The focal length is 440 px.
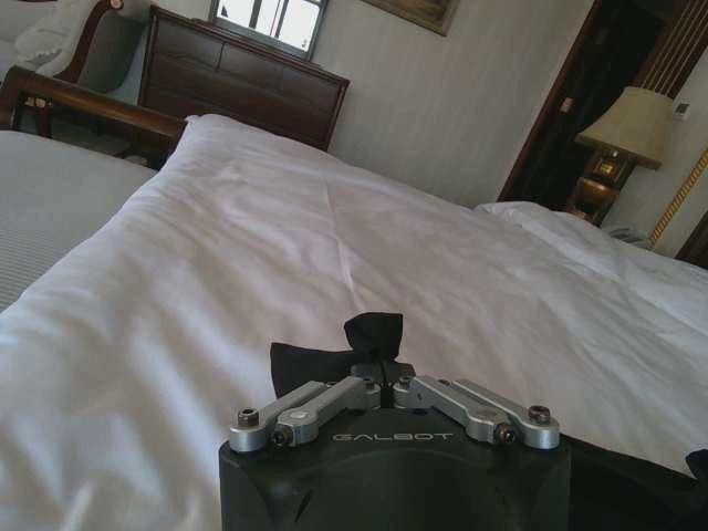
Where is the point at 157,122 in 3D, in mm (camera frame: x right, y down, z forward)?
(-581, -436, 1264)

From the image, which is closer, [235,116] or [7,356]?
[7,356]

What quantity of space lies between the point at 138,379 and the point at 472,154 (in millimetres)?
3524

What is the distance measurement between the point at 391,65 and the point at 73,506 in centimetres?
333.5

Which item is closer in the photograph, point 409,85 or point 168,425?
point 168,425

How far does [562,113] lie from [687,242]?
172.0 cm

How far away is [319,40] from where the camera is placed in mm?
2974

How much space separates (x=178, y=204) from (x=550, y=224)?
1.273m

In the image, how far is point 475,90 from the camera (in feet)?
10.774

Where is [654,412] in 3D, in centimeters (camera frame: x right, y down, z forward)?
(36.9, 17.4, 53.8)

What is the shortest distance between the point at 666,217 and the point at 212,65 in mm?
2577

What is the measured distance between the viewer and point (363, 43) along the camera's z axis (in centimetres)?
302.9

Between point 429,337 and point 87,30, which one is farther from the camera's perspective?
point 87,30

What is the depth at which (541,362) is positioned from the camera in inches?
21.35

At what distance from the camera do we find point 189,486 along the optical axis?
24.2 cm

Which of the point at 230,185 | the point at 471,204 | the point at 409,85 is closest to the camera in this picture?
the point at 230,185

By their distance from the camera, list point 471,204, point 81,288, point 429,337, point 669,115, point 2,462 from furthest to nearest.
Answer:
point 471,204, point 669,115, point 429,337, point 81,288, point 2,462

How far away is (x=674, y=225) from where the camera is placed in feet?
6.952

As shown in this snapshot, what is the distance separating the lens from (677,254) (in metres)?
2.009

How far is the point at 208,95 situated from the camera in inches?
101.46

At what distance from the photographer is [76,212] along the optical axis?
845 mm

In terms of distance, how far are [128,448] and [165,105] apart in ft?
9.012

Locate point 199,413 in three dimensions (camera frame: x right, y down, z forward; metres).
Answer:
(-0.105, 0.095, 0.290)
